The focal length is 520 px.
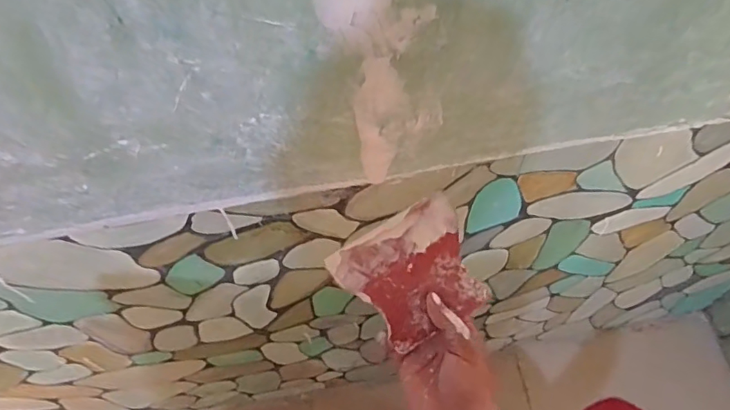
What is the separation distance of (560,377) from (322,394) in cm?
68.8

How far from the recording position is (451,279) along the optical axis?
1.492 feet

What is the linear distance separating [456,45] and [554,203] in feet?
1.36

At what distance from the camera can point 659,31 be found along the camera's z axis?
52.7cm

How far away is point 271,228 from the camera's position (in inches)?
27.38

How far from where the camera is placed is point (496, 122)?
1.983 ft

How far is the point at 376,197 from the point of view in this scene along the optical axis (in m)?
0.67

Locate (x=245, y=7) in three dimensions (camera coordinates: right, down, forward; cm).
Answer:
(-9.5, -15.7, 41.1)

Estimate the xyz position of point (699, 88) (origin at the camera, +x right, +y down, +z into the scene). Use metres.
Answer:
(0.410, -0.143, 0.633)

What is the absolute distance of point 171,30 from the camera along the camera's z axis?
41.4 cm

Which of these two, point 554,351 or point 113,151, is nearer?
point 113,151

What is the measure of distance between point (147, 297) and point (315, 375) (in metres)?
0.64

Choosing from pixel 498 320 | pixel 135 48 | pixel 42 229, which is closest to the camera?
pixel 135 48

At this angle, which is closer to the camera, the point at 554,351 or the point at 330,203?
the point at 330,203

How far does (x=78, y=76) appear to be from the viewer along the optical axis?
435 millimetres

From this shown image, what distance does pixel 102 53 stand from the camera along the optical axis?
16.48 inches

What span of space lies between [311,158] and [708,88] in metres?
0.49

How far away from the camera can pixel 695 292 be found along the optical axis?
1.42 metres

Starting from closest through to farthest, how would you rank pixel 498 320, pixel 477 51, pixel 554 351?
pixel 477 51
pixel 498 320
pixel 554 351

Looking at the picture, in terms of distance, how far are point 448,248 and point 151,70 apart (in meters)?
0.30

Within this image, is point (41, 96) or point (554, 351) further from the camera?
point (554, 351)

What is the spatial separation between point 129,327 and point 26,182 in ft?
1.34

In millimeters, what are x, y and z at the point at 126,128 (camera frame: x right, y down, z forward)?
(-225, -73, 489)
